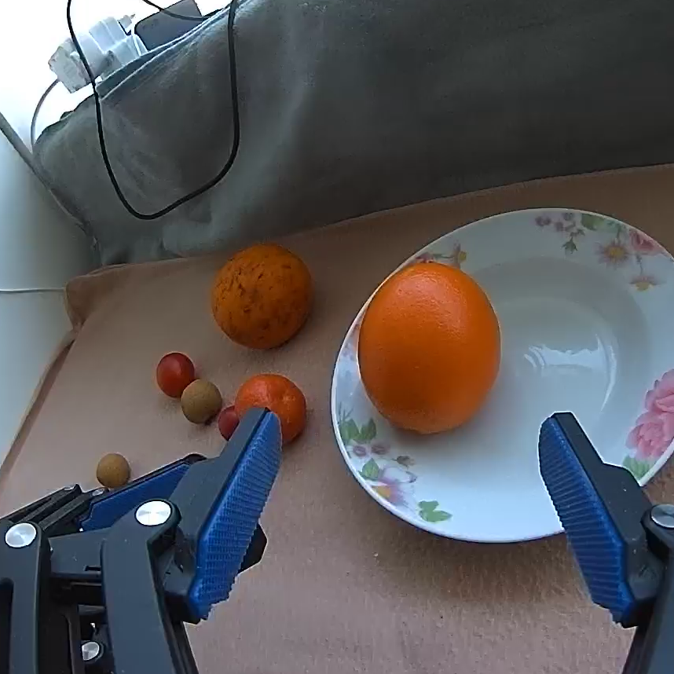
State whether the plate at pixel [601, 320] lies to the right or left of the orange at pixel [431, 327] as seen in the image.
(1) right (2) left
(1)
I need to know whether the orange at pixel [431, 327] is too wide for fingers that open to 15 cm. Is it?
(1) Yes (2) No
(2)
